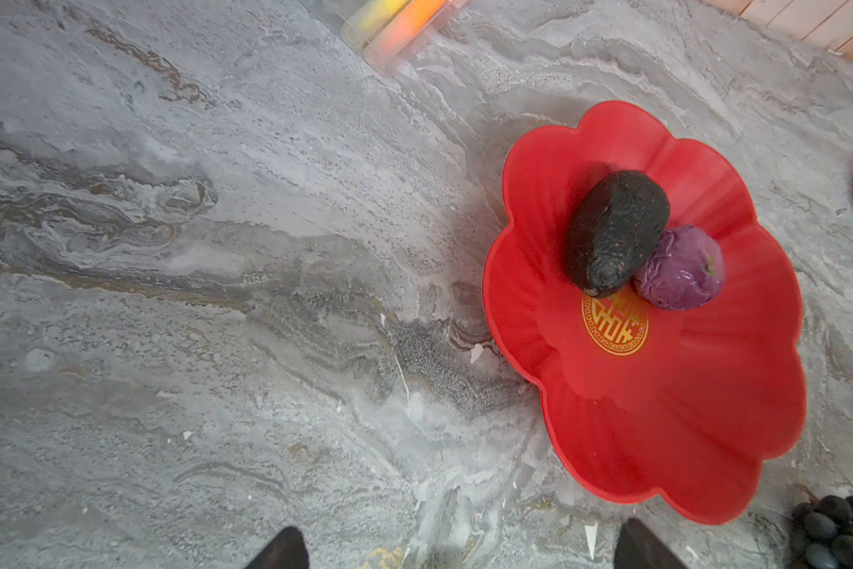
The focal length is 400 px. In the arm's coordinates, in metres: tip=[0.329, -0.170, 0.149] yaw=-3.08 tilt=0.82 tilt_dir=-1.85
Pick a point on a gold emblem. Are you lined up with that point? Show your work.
Gold emblem: pixel (616, 317)
Spot straight below the gripper: (378, 485)
Gap right in the image ≈ 0.165 m
Gap up in the image ≈ 0.102 m
Image right, in the arm's axes = (cos(yaw), sin(yaw)) = (cos(-3.08), sin(-3.08)) = (-0.998, -0.062)
Image up, in the arm's axes = (-sin(yaw), cos(yaw)) = (0.062, -0.998)
Move = gap right × image right + gap up × image up = 0.165 × (-0.998, -0.062) + 0.102 × (0.062, -0.998) = (-0.158, -0.112) m
New position = tip + move = (0.329, -0.170) + (-0.158, -0.112) = (0.171, -0.282) m
Length of the move = √((-0.158)² + (-0.112)²) = 0.194 m
Lined up (within 0.02 m)? 0.194 ≥ 0.02, so no
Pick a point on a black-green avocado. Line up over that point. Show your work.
Black-green avocado: pixel (620, 219)
Spot straight below the gripper: (378, 485)
Gap right in the image ≈ 0.130 m
Gap up in the image ≈ 0.144 m
Image right, in the arm's axes = (cos(yaw), sin(yaw)) = (cos(-3.08), sin(-3.08)) = (-0.998, -0.062)
Image up, in the arm's axes = (-sin(yaw), cos(yaw)) = (0.062, -0.998)
Move = gap right × image right + gap up × image up = 0.130 × (-0.998, -0.062) + 0.144 × (0.062, -0.998) = (-0.121, -0.152) m
New position = tip + move = (0.329, -0.170) + (-0.121, -0.152) = (0.208, -0.322) m
Length of the move = √((-0.121)² + (-0.152)²) = 0.194 m
Already lined up (within 0.02 m)? 0.194 ≥ 0.02, so no
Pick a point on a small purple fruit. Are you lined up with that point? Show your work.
Small purple fruit: pixel (679, 278)
Spot straight below the gripper: (378, 485)
Gap right in the image ≈ 0.181 m
Gap up in the image ≈ 0.117 m
Image right, in the arm's axes = (cos(yaw), sin(yaw)) = (cos(-3.08), sin(-3.08)) = (-0.998, -0.062)
Image up, in the arm's axes = (-sin(yaw), cos(yaw)) = (0.062, -0.998)
Move = gap right × image right + gap up × image up = 0.181 × (-0.998, -0.062) + 0.117 × (0.062, -0.998) = (-0.173, -0.128) m
New position = tip + move = (0.329, -0.170) + (-0.173, -0.128) = (0.156, -0.298) m
Length of the move = √((-0.173)² + (-0.128)²) = 0.215 m
Lined up (within 0.02 m)? 0.215 ≥ 0.02, so no
